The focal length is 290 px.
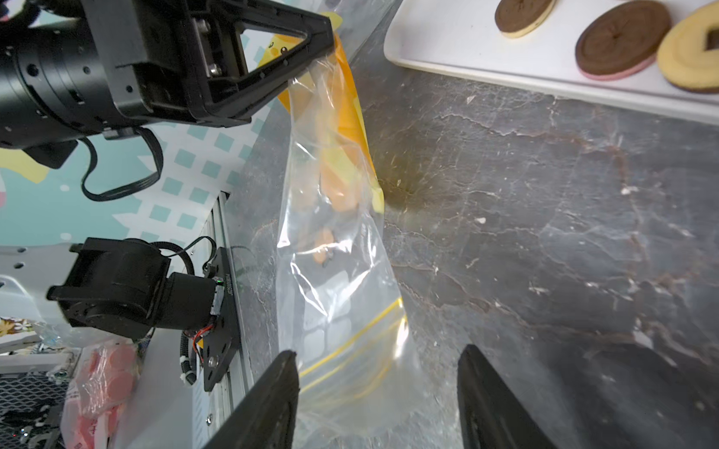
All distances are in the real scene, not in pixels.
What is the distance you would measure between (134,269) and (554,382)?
1.236 feet

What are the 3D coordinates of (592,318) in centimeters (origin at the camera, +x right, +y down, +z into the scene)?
(8.3, 3.1, 10.1)

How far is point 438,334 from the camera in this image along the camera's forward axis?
0.483 ft

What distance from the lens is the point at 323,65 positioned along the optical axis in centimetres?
17.6

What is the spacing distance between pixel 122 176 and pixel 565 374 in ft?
2.319

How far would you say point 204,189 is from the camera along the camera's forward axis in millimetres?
633

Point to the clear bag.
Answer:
(338, 225)

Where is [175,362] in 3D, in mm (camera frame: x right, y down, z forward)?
(-290, 202, 490)

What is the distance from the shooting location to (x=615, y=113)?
0.367 feet

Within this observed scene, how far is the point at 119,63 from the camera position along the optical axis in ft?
0.440

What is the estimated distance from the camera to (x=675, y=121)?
97mm

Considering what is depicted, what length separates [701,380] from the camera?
0.079 metres

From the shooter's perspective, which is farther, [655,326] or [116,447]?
[116,447]

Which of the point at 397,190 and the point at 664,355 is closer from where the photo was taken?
the point at 664,355

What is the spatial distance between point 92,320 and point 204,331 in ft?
0.349

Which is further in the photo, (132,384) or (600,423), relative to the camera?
(132,384)

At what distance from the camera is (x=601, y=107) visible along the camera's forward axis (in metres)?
0.116

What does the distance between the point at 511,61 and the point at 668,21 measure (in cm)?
6.5
